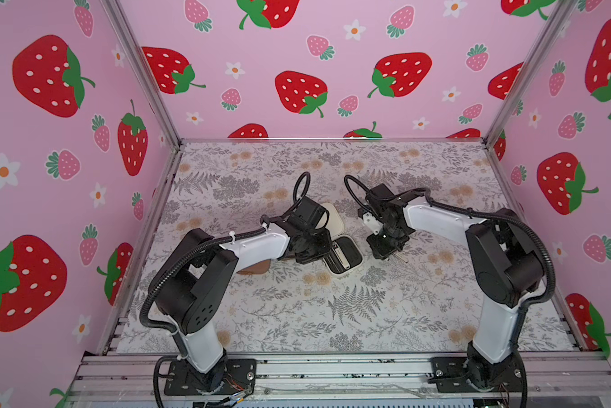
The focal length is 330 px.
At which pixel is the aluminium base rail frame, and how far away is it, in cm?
(125, 388), 73.7 cm
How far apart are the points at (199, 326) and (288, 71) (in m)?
0.791
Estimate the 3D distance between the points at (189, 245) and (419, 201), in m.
0.454
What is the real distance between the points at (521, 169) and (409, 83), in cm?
46.7
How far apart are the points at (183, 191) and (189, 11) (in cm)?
54.4
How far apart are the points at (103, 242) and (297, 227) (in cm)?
50.5
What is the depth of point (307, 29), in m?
0.951
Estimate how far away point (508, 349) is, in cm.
62.8
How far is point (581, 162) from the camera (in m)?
0.844
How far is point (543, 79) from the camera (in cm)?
97.9
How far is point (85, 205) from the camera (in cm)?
81.4
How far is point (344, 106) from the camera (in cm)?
115.9
